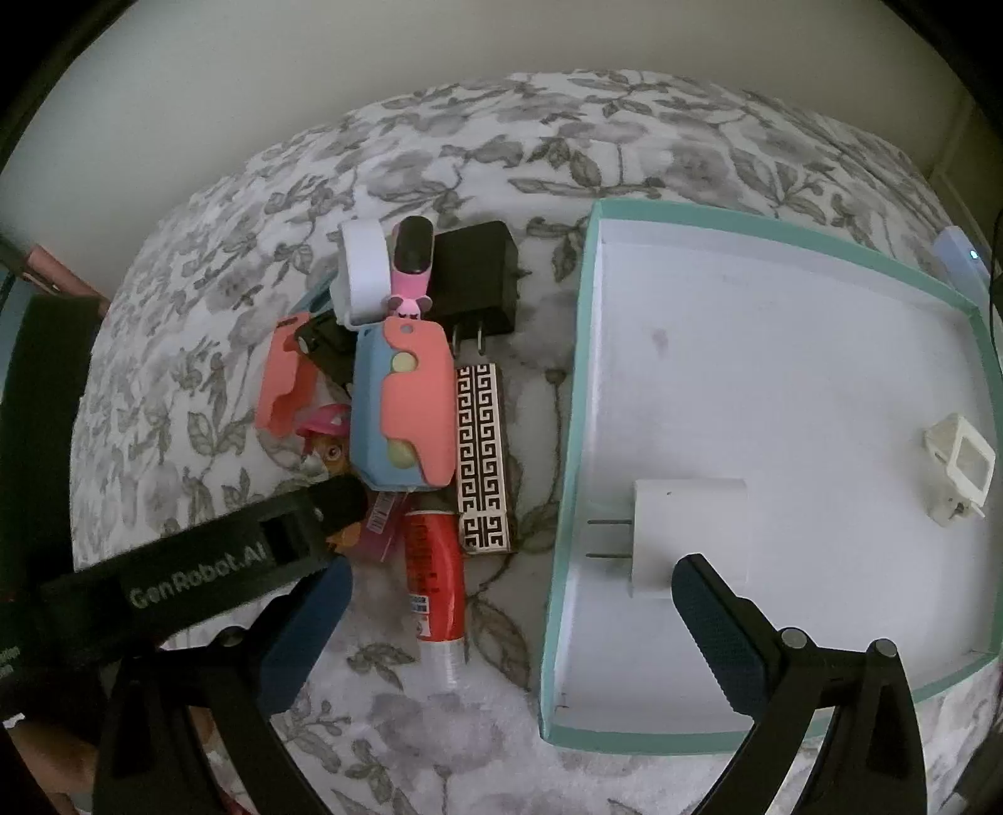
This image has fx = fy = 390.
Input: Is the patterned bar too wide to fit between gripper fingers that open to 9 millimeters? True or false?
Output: True
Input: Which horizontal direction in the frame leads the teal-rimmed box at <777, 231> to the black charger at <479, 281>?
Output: Left
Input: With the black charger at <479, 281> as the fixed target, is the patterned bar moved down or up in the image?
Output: Up
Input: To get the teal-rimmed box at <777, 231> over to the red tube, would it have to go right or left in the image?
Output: Left
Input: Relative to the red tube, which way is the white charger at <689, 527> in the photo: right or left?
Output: Right
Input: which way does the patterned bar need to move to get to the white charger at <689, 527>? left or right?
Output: Right
